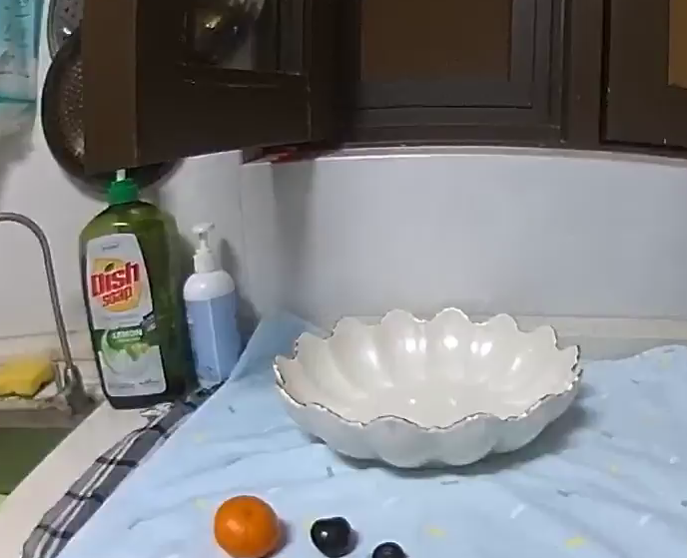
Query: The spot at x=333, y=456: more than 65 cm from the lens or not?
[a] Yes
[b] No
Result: [b] No
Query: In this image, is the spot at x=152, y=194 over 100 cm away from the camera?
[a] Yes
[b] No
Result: [b] No
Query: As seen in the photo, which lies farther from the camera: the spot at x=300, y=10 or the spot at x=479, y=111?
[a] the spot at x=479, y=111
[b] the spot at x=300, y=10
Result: [a] the spot at x=479, y=111
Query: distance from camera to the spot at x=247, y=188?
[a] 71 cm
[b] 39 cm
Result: [a] 71 cm
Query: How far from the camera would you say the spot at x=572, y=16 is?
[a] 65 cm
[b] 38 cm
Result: [a] 65 cm
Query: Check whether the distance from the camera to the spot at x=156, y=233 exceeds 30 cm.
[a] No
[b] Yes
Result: [b] Yes
